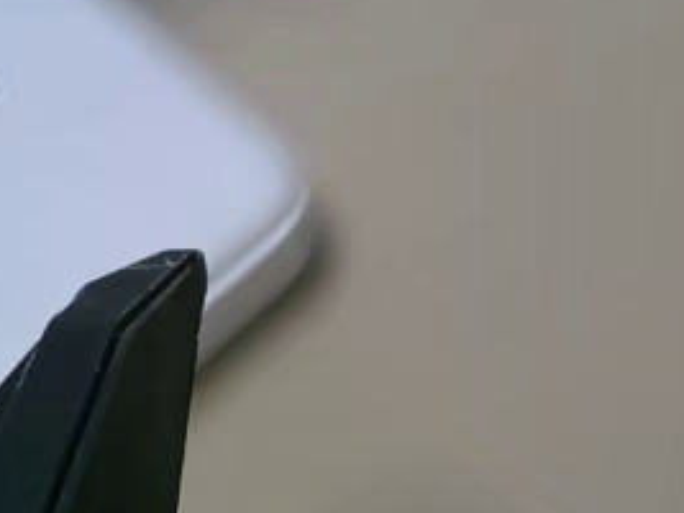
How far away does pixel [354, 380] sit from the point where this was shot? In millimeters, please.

233 mm

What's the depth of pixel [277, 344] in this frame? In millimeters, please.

236 mm

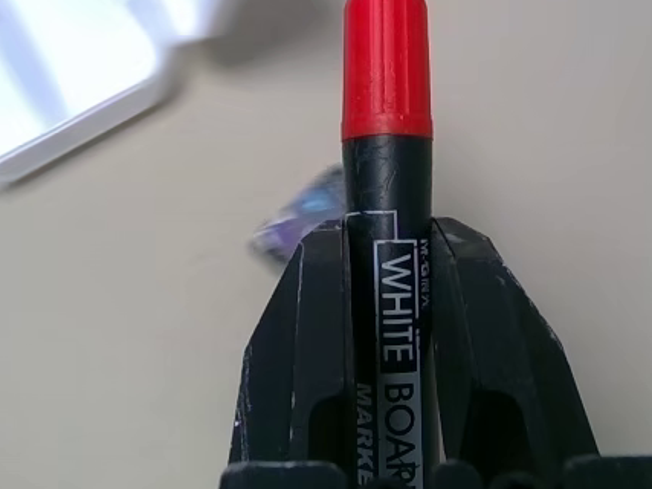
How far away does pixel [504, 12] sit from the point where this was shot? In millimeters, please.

243 mm

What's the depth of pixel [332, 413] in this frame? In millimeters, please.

80 mm

